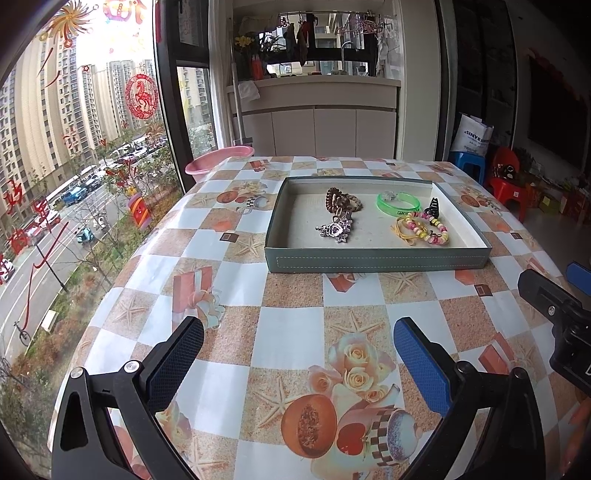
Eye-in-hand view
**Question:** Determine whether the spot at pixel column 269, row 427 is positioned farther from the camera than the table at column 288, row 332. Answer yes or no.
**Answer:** no

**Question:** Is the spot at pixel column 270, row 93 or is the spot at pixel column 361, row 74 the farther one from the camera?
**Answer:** the spot at pixel column 361, row 74

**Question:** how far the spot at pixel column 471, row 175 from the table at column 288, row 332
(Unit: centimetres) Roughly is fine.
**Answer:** 197 cm

